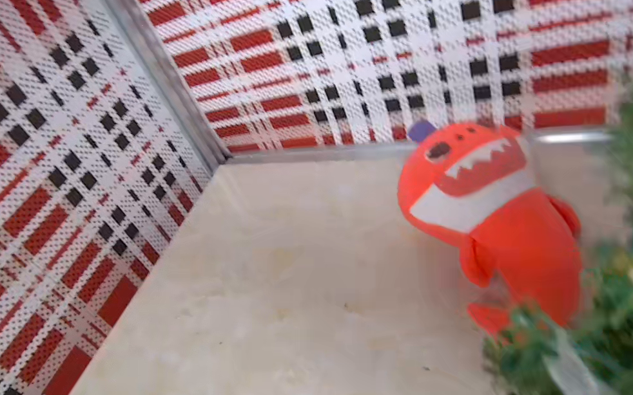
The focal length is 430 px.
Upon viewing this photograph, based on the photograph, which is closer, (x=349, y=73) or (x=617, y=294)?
(x=617, y=294)

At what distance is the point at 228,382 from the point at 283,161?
0.359 meters

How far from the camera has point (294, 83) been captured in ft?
2.096

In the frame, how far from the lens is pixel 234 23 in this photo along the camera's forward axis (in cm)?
59.2

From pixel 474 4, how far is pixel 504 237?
0.826 feet

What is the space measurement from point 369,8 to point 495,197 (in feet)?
0.873

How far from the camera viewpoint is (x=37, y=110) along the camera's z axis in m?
0.518

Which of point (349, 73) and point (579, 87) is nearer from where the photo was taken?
point (579, 87)

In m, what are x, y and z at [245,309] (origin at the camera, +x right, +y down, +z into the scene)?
(-0.084, 0.123, 0.497)

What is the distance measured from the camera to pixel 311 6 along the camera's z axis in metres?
0.548

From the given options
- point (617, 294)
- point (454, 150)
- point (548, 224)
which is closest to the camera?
point (617, 294)

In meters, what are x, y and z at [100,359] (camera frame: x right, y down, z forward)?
(-0.279, 0.196, 0.517)

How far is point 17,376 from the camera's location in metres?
0.492

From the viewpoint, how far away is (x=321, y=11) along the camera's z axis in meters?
0.548

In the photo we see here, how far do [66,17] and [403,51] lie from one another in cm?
44.7

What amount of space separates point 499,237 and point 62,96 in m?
0.543

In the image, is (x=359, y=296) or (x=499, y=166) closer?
(x=499, y=166)

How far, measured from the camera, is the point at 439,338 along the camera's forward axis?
0.401 meters

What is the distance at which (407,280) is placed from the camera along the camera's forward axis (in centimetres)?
45.5

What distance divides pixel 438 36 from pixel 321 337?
1.133 ft

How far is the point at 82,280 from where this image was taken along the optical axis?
1.876 feet

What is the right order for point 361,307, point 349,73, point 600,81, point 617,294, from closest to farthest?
point 617,294 < point 361,307 < point 600,81 < point 349,73

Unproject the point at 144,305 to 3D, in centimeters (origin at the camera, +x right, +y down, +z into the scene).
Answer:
(-23.7, 13.8, 56.1)
